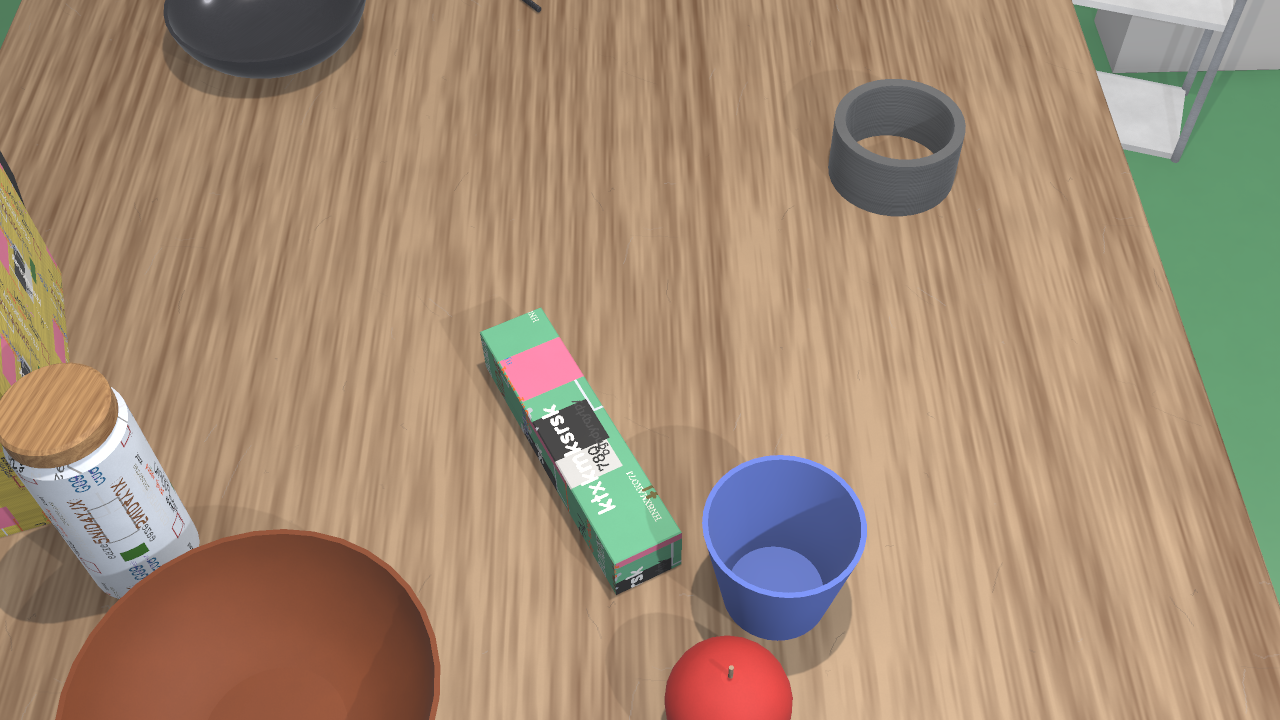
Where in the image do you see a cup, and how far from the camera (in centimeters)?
[782, 542], 76.0 centimeters

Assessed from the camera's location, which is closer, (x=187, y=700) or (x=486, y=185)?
(x=187, y=700)

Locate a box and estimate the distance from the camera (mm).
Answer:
[582, 452], 765 mm

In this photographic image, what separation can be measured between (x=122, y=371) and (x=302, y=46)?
329 millimetres

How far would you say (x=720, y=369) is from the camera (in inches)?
33.39

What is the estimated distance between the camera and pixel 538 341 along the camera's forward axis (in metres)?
0.817

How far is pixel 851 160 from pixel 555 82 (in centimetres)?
25.3

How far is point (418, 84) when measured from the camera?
102.3cm

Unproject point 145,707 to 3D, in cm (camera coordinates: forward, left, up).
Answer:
(69.6, 26.3, -18.5)

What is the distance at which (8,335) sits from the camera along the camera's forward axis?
735mm

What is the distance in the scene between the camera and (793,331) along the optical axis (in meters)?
0.866

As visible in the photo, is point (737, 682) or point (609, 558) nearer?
point (737, 682)

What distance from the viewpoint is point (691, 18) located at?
106.7cm

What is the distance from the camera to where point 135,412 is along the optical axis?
0.835 metres

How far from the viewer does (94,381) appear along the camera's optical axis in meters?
0.658

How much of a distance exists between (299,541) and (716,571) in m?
0.228

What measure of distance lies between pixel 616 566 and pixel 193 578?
0.231m

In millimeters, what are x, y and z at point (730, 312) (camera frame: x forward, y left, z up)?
(877, -61, 32)

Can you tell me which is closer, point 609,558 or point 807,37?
point 609,558
